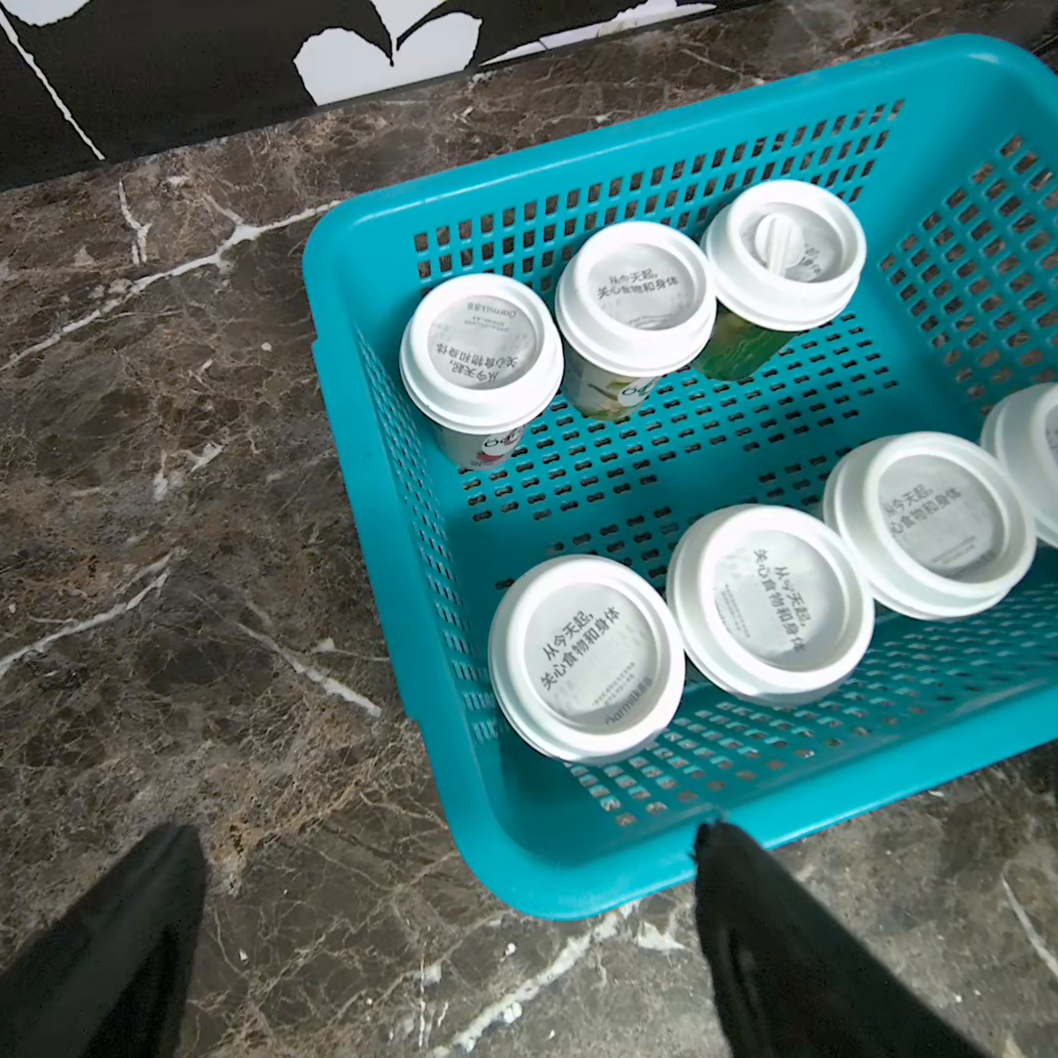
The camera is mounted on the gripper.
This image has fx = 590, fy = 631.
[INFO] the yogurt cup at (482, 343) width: 67 mm
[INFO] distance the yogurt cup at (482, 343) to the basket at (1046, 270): 271 mm
